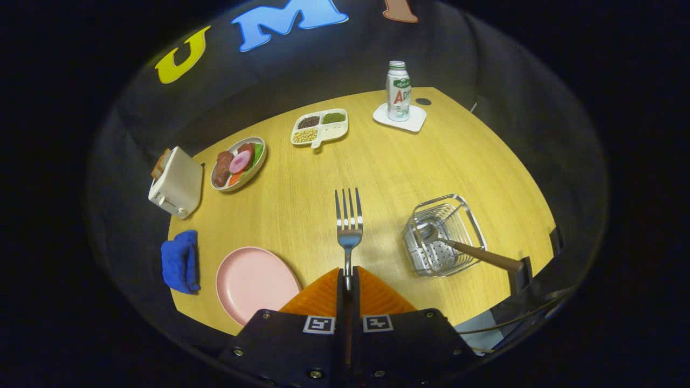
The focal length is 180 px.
Find a divided snack tray and give the pixel. (319, 127)
Locate the spoon with one point. (468, 250)
The pink plate and the point at (361, 164): which one is nearer to the camera? The pink plate.
